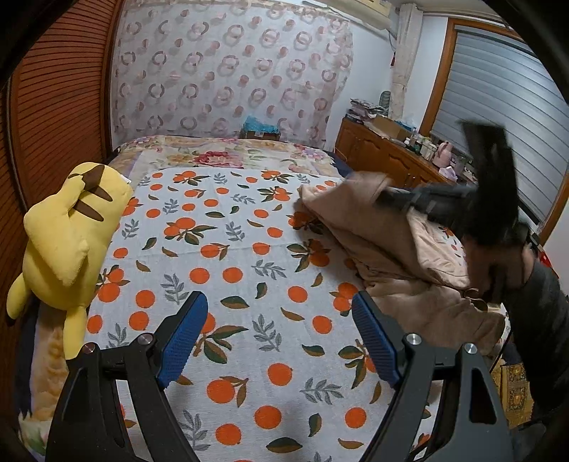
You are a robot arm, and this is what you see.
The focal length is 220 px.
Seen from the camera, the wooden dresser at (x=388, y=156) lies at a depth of 61.1in.
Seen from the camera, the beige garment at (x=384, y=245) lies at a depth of 9.9in.
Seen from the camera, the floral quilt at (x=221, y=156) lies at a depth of 42.0in.
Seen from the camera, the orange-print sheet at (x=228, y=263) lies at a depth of 8.9in.
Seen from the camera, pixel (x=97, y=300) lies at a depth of 5.9in.
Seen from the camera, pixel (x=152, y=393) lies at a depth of 1.8in.
